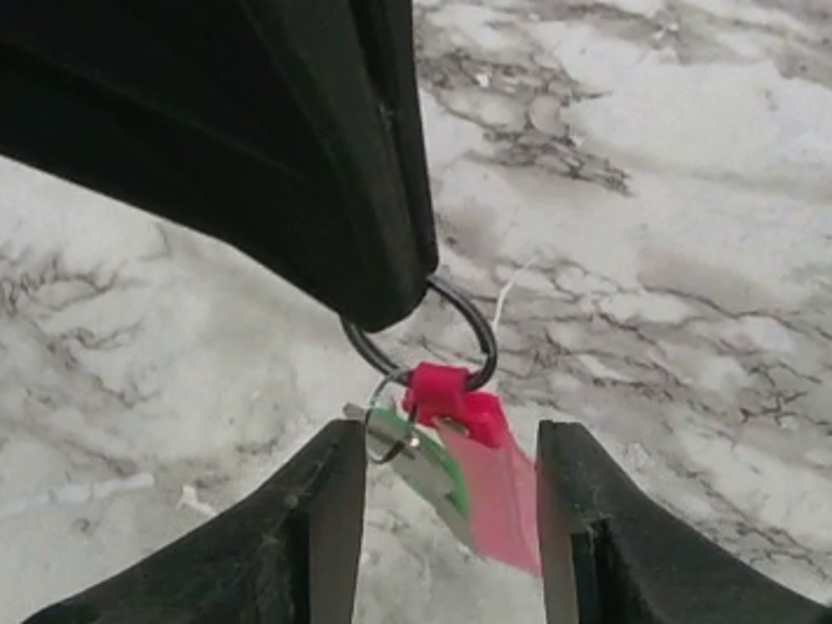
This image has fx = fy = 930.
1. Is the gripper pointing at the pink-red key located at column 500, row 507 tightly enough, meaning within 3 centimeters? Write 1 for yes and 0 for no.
0
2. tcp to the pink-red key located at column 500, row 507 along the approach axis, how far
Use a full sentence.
Looking down the gripper's axis, the fingertips are behind the pink-red key located at column 500, row 507 by 2.0 centimeters.
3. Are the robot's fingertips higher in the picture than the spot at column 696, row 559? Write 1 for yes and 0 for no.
1.
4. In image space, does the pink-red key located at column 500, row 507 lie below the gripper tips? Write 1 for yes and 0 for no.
1.
